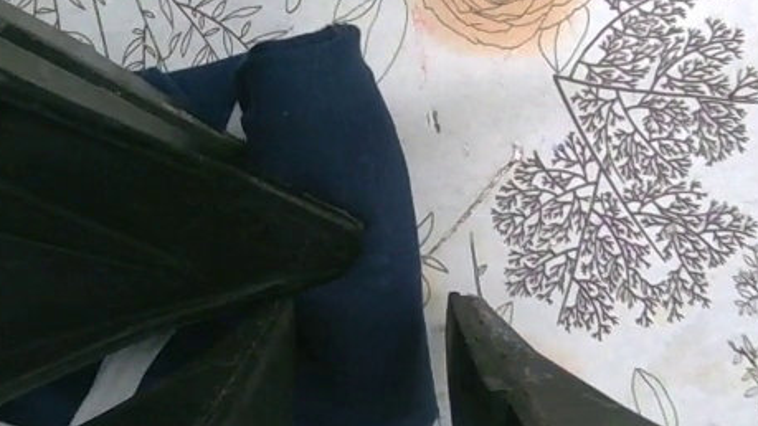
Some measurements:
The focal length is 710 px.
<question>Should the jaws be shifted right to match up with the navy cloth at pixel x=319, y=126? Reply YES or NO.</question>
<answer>NO</answer>
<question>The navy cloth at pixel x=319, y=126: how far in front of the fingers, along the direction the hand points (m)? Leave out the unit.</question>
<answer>0.021</answer>
